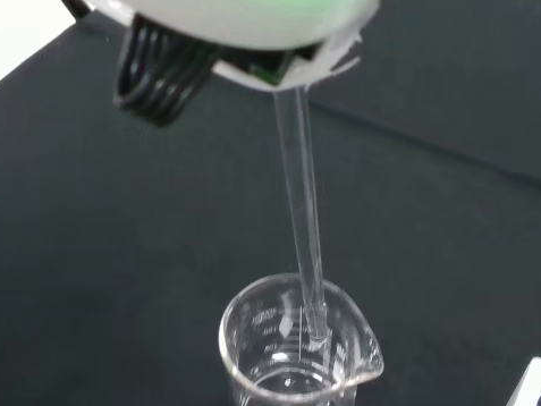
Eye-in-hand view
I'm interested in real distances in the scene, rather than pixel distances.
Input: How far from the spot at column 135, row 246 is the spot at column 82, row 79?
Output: Looks like 8.0 in.
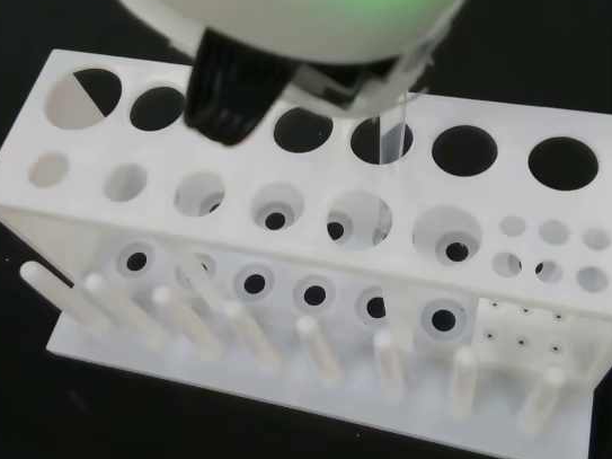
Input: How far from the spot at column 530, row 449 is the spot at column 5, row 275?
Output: Looks like 10.0 in.
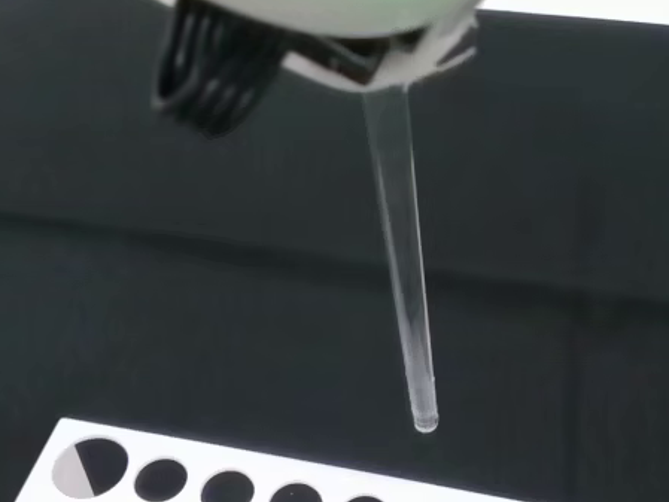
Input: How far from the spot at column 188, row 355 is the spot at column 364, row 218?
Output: Looks like 6.3 in.
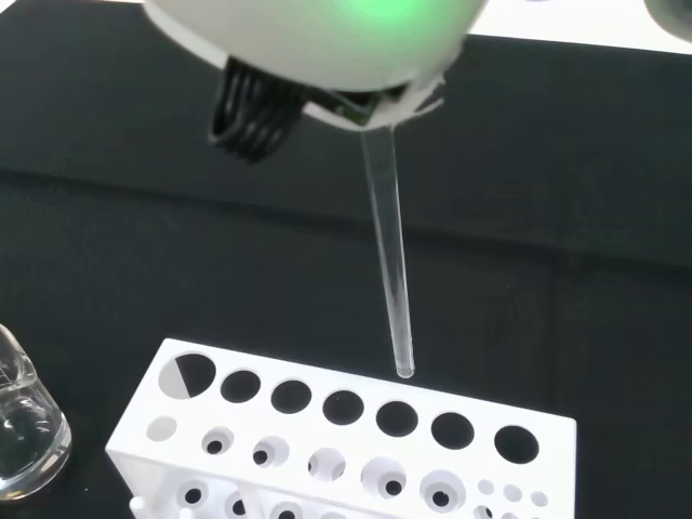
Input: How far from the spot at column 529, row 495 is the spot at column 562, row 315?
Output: Looks like 8.1 in.
